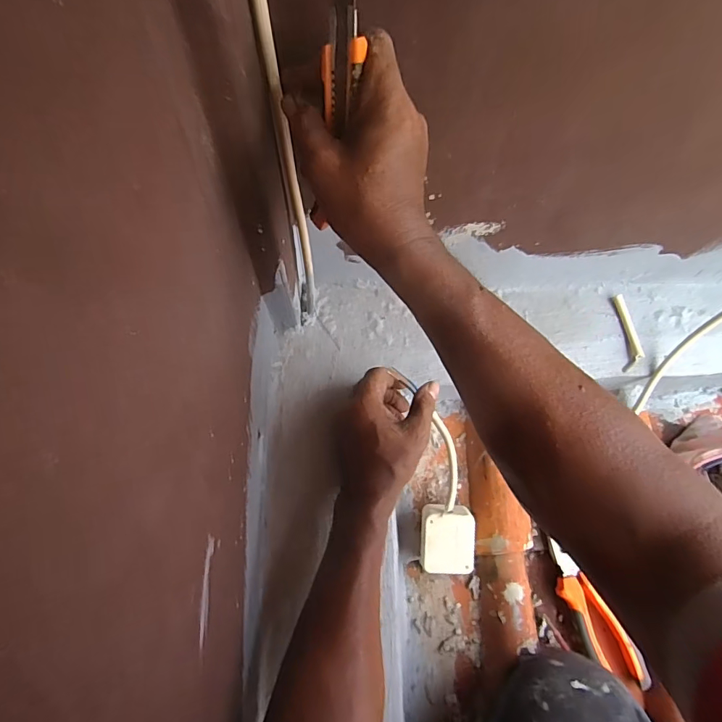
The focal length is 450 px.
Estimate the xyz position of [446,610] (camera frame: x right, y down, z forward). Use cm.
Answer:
(10.2, 29.5, 53.3)

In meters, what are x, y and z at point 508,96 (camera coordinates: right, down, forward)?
(0.120, -0.214, 0.355)

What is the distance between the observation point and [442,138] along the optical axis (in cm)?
38.8

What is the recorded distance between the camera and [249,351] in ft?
1.369

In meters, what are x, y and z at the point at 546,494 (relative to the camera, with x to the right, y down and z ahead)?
(0.120, 0.085, 0.283)

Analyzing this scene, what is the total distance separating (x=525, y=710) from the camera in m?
0.401

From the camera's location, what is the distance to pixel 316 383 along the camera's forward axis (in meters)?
0.523

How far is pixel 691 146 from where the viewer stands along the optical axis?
43.0cm

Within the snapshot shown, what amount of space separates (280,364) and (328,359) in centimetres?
5.5

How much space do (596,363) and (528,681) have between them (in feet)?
1.169

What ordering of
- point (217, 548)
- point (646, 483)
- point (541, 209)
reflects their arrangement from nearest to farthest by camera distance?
point (646, 483) → point (217, 548) → point (541, 209)

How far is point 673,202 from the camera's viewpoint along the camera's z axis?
0.471 meters

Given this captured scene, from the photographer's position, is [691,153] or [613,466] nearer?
[613,466]

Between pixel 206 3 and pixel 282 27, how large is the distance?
7.3 cm

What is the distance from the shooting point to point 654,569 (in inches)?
9.93

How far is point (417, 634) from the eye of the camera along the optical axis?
526mm

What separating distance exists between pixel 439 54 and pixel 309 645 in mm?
463

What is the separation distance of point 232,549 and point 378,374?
21.0cm

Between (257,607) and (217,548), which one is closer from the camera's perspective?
(217,548)

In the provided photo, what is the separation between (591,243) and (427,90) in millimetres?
281

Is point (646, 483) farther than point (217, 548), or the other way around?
point (217, 548)

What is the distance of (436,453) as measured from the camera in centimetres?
58.4

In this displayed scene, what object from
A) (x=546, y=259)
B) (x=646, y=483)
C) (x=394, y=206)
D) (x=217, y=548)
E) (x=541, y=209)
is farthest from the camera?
(x=546, y=259)
